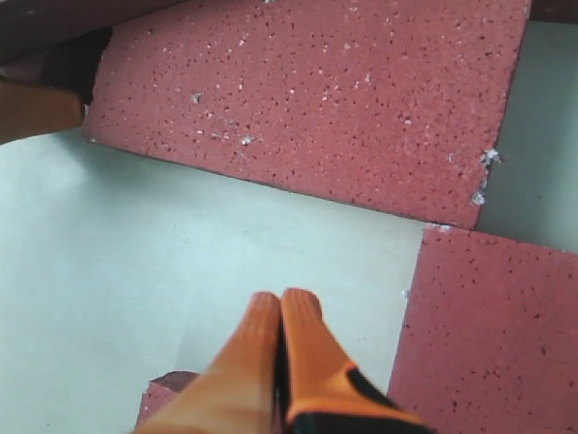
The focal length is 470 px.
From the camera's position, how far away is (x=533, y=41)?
0.249 meters

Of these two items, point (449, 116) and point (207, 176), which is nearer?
point (449, 116)

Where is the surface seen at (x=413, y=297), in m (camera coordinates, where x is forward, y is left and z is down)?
(0.217, -0.057, 0.037)

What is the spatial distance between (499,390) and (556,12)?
18.6cm

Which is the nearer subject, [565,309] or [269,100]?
[565,309]

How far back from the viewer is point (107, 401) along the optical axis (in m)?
0.331

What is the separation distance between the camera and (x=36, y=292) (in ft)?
1.186

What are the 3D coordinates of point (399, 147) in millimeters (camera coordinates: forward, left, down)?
(224, -53, -33)

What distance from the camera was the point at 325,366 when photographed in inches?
3.25

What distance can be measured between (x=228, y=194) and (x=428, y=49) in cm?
15.1

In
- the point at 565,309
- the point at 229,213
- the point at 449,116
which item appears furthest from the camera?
the point at 229,213

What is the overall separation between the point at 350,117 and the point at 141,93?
0.132m

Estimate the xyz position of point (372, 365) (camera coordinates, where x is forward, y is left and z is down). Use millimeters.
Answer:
(268, -47, 84)

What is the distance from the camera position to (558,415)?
7.70 inches

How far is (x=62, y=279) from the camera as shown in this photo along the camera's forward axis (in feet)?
1.160

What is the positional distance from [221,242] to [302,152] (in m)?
0.098

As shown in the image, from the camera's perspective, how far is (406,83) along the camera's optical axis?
22.5 centimetres

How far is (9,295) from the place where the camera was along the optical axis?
37.2cm

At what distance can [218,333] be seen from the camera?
0.304 metres

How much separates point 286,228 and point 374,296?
0.066 m

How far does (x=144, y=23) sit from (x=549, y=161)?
242 millimetres

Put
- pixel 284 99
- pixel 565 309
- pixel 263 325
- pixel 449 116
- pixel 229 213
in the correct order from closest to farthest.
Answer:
1. pixel 263 325
2. pixel 565 309
3. pixel 449 116
4. pixel 284 99
5. pixel 229 213

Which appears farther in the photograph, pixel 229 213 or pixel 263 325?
pixel 229 213
